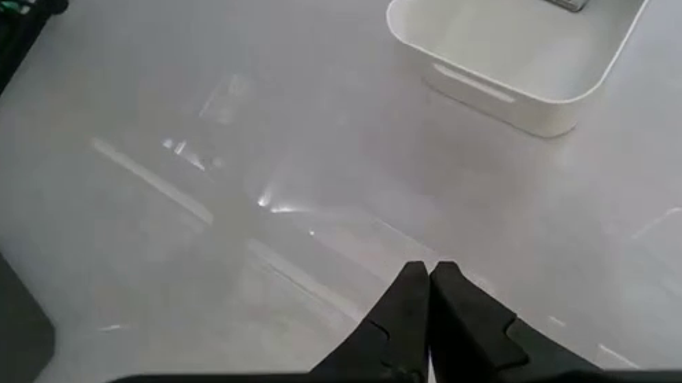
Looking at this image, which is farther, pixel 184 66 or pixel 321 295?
pixel 184 66

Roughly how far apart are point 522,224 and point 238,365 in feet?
0.811

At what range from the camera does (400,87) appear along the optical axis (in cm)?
36.4

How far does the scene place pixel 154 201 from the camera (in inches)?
17.01

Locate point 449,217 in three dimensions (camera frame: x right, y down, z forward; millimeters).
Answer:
(81, 19, 325)

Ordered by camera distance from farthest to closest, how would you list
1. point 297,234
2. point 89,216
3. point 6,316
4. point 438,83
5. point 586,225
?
point 89,216
point 6,316
point 297,234
point 438,83
point 586,225

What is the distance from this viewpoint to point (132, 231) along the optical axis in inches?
17.07

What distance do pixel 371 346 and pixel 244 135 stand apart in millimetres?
365

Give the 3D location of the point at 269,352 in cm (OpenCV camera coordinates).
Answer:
(-5.5, 12.7, 35.4)

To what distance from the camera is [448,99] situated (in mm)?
346

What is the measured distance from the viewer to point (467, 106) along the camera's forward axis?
0.339 m

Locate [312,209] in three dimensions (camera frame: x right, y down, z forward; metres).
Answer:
(-0.022, 0.015, 0.369)

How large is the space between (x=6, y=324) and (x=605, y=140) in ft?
1.655

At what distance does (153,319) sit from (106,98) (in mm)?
238

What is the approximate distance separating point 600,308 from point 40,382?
0.485m

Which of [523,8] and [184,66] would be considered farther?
[184,66]

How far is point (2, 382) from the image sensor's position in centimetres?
40.9

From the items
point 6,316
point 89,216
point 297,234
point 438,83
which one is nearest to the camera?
point 438,83

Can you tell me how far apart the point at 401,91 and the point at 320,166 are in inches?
3.57

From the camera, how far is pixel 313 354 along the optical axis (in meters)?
0.340

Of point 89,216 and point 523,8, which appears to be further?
point 89,216

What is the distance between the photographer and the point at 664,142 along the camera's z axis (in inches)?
11.08

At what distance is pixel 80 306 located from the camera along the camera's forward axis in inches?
17.18
